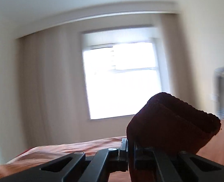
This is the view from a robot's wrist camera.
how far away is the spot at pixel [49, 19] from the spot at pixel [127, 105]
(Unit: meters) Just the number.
2.24
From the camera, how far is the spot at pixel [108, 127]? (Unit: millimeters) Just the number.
2644
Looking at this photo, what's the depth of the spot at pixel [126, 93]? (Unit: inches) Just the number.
114
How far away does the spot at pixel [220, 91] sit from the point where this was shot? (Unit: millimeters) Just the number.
1428
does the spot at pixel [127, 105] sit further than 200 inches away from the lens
No
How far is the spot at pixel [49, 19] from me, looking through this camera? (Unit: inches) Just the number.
100
